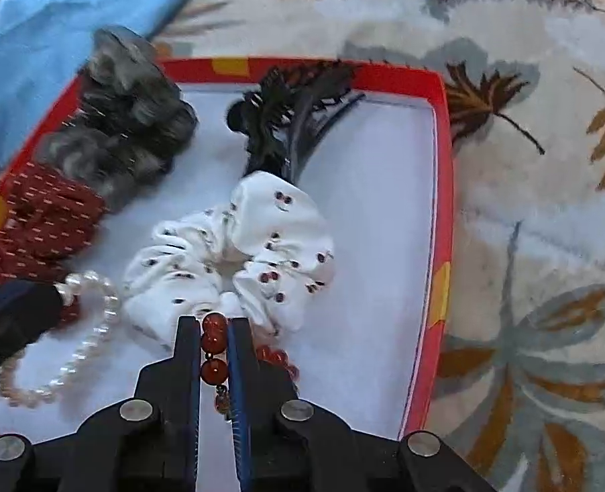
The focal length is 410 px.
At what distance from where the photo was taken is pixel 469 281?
0.188 meters

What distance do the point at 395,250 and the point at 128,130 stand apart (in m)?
0.154

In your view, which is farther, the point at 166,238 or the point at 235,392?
the point at 166,238

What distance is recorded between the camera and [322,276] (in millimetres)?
162

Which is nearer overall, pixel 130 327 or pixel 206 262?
pixel 206 262

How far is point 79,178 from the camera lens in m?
0.200

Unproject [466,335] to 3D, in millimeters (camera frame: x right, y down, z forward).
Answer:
(77, 41, 177)

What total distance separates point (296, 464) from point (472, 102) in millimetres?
243

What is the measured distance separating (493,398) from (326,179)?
5.48 inches

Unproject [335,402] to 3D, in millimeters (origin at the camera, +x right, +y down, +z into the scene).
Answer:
(16, 64, 162)

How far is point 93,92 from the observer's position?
210 millimetres

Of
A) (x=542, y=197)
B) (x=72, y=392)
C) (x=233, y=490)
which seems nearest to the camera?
(x=233, y=490)

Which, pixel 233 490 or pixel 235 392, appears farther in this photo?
pixel 233 490

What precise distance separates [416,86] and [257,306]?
0.167 metres

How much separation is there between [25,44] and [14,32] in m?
0.036

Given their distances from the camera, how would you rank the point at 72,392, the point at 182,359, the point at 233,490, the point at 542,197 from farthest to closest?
1. the point at 542,197
2. the point at 72,392
3. the point at 233,490
4. the point at 182,359

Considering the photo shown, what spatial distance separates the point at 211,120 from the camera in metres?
0.247

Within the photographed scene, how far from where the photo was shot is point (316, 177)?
221mm

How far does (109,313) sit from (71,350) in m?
0.030

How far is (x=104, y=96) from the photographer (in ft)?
0.684

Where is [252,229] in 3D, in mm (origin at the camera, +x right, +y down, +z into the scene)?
(-19, -6, 160)

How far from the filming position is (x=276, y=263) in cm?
15.4

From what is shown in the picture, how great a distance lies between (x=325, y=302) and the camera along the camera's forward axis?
18.5cm
